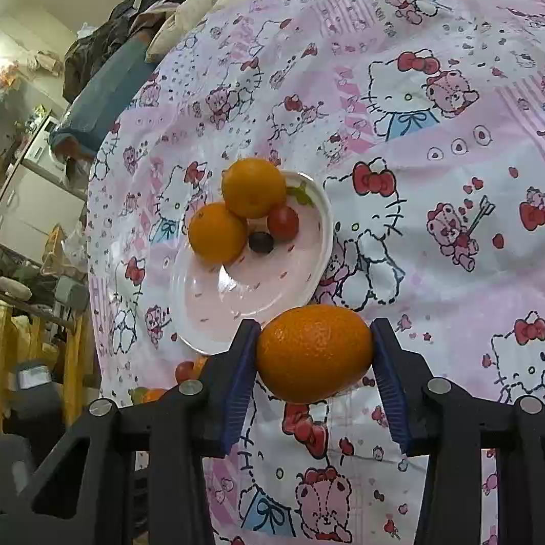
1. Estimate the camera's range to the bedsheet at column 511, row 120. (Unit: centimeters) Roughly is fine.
21
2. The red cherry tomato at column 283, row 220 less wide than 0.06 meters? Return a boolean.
True
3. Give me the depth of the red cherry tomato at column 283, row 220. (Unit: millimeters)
291
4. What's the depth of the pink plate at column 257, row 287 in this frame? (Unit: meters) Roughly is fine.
0.30
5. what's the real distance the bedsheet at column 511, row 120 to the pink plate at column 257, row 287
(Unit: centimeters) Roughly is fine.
27
